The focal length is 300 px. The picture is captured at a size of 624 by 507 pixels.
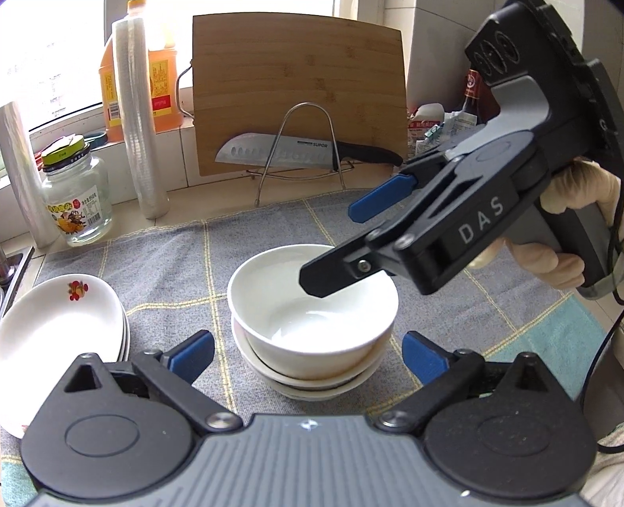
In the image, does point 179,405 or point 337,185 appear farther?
point 337,185

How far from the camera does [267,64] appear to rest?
1.183ft

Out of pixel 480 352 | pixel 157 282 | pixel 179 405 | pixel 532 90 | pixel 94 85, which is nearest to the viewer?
pixel 179 405

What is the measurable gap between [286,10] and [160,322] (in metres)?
0.619

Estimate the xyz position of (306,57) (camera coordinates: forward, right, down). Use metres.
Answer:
(0.375, -0.008, -0.296)

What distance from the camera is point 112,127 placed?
36.9cm

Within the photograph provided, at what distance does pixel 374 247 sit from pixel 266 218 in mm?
308

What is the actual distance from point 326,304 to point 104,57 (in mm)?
488

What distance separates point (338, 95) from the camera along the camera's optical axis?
413 mm

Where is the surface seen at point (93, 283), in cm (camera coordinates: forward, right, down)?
(23.4, -21.8, 2.8)

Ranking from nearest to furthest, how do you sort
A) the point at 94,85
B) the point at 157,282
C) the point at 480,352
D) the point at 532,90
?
1. the point at 532,90
2. the point at 480,352
3. the point at 157,282
4. the point at 94,85

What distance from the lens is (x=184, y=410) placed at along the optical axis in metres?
0.061

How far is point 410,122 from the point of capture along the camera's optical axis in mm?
522

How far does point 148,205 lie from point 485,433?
1.494 ft

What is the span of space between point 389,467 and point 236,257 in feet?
1.040

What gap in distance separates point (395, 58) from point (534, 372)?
523 mm

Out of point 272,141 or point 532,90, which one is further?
point 272,141

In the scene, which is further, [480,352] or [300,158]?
[300,158]

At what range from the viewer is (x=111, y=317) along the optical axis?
0.216m

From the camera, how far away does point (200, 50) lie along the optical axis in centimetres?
31.8

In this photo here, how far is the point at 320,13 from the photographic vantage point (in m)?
0.509

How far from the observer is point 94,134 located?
39.5 cm

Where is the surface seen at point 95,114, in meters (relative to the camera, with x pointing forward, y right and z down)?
(0.412, -0.418, -0.275)
